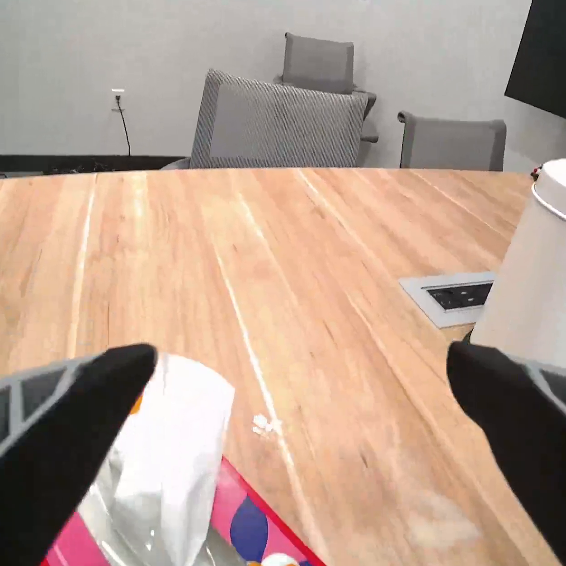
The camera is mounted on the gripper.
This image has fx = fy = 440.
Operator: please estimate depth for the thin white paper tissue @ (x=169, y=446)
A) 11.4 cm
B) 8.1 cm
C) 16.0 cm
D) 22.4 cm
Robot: D
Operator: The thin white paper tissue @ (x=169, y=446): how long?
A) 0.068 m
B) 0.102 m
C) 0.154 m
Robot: B
